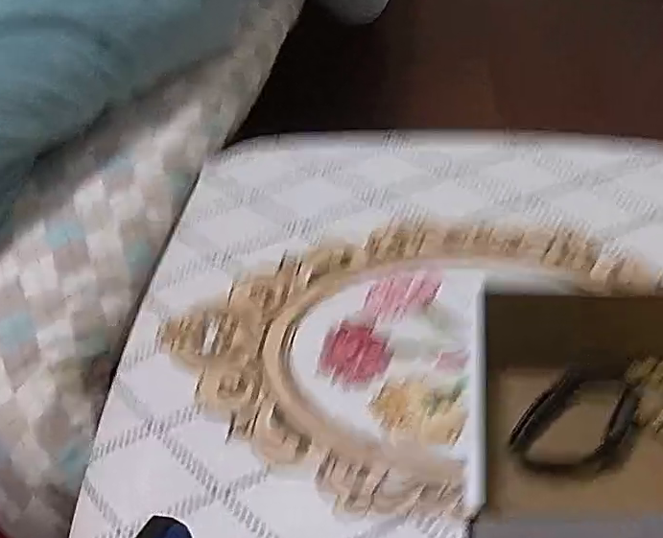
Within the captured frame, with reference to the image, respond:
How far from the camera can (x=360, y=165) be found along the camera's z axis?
47.9cm

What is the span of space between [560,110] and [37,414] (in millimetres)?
1257

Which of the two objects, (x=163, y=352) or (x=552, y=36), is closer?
(x=163, y=352)

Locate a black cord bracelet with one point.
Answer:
(572, 417)

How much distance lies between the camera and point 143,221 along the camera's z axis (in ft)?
1.559

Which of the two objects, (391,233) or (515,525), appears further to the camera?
(391,233)

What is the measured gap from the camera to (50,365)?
379mm

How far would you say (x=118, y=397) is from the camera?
1.189 ft

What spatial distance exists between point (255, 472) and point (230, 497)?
20mm

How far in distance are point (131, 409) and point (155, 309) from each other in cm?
8.0

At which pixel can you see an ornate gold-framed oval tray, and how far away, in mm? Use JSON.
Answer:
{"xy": [274, 360], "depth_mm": 362}

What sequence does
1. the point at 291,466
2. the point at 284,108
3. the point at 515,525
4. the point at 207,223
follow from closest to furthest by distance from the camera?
the point at 515,525
the point at 291,466
the point at 207,223
the point at 284,108

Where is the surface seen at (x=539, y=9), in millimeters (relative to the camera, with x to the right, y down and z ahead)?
(624, -855, 1676)

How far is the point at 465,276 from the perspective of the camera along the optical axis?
1.251 ft

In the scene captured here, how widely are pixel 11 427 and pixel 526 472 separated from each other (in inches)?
13.02

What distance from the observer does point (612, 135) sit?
119.0 centimetres

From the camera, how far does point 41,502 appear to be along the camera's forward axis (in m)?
0.354

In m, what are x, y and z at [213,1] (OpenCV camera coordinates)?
(-0.130, -0.278, 0.560)

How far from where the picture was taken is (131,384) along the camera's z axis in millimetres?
368
